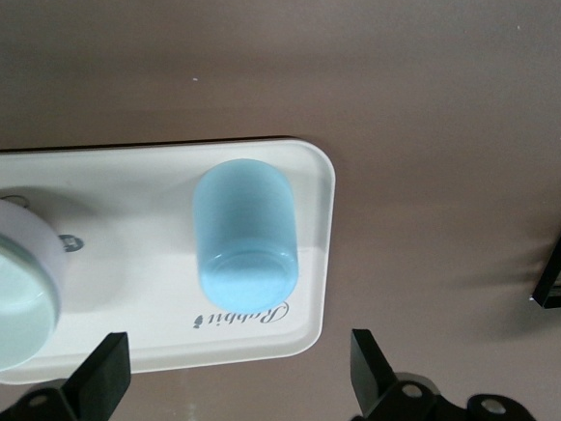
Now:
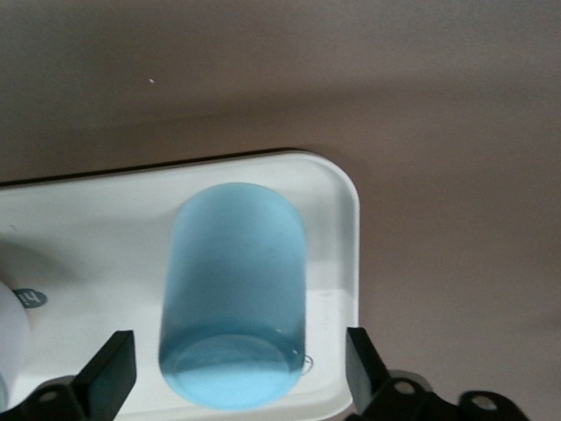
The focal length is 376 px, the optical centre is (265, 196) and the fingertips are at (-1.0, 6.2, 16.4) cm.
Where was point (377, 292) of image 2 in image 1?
[341, 250]
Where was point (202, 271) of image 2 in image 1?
[231, 214]
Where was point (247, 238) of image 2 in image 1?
[259, 195]
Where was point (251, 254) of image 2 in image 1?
[263, 205]
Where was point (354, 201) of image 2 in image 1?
[332, 178]
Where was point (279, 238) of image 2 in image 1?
[280, 198]
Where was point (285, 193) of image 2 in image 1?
[282, 169]
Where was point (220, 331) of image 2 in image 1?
[248, 248]
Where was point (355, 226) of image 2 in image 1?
[331, 198]
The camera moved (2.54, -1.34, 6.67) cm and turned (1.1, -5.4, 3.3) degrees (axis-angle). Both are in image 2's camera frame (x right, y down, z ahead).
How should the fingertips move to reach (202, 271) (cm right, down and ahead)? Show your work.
Same point in image 1: (231, 214)
Lens distortion: small
Without the rotation = (231, 214) rotated by (-1.1, 5.4, -3.3) degrees = (268, 222)
Shift in x = 268 - 202 = 66 px
Pixels from centre = 268 - 265 = 3 px
Depth = (focal length * move right - pixels from centre * move ahead) / shift = (376 * 2.54 - 3 * 6.67) / 66 = (955.04 - 20.01) / 66 = 935.03 / 66 = 14.2 cm
Right of the camera = (x - centre x) * depth / focal length = (202 - 265) * 14.2 / 376 = -2.4 cm
Down from the camera = (y - centre y) * depth / focal length = (271 - 196) * 14.2 / 376 = 2.8 cm
From the fingertips = (right, down, depth) - fingertips = (-2.4, 2.8, 14.2) - (-1.0, 6.2, 16.4) = (-1.4, -3.4, -2.2) cm
If I closed now, would that point be between the fingertips? no
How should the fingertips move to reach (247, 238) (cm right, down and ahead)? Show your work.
Same point in image 1: (259, 195)
Lens distortion: small
Without the rotation = (259, 195) rotated by (-1.1, 5.4, -3.3) degrees = (295, 202)
Shift in x = 295 - 247 = 48 px
Pixels from centre = 295 - 265 = 30 px
Depth = (focal length * move right - pixels from centre * move ahead) / shift = (376 * 2.54 - 30 * 6.67) / 48 = (955.04 - 200.1) / 48 = 754.94 / 48 = 15.7 cm
Right of the camera = (x - centre x) * depth / focal length = (247 - 265) * 15.7 / 376 = -0.8 cm
Down from the camera = (y - centre y) * depth / focal length = (238 - 196) * 15.7 / 376 = 1.8 cm
From the fingertips = (right, down, depth) - fingertips = (-0.8, 1.8, 15.7) - (-1.0, 6.2, 16.4) = (0.2, -4.4, -0.7) cm
If I closed now, would that point be between the fingertips? no
